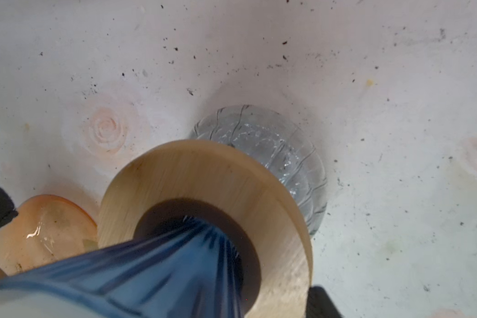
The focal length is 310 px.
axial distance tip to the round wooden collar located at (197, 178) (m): 0.038
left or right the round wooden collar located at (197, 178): left
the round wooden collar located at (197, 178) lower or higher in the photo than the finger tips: higher
